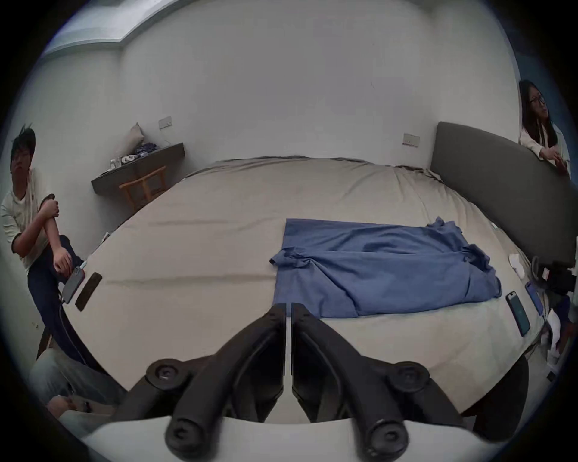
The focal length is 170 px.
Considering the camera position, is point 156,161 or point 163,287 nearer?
point 163,287

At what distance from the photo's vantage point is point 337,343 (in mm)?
65

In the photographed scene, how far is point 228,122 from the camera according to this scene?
1155 mm

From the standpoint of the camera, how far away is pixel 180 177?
146.2 centimetres

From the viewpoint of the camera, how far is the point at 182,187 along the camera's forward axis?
33.90 inches

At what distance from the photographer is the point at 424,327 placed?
0.22 meters

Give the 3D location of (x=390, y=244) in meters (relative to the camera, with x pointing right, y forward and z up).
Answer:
(0.274, 0.412, -0.036)

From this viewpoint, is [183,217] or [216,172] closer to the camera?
[183,217]

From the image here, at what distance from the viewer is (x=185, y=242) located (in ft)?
1.46

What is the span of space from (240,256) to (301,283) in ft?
0.55

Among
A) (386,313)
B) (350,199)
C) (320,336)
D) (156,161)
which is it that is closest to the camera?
(320,336)

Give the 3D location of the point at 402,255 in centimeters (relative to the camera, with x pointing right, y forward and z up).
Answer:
(28.3, 36.6, -5.9)

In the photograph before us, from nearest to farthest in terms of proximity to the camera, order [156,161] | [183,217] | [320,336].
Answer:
[320,336], [183,217], [156,161]

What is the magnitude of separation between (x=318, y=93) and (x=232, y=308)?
1385 millimetres

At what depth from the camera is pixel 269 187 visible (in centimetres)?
76.1

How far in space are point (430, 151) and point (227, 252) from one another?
1739 millimetres

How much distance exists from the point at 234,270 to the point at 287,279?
0.395 ft

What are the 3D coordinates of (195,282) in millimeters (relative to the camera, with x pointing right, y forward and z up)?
(-207, 331, -112)

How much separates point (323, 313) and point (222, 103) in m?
1.53

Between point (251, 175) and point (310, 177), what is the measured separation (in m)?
0.34

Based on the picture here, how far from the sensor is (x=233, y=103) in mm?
1060

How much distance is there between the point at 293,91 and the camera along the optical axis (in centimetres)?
98.6

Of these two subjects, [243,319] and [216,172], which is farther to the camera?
[216,172]
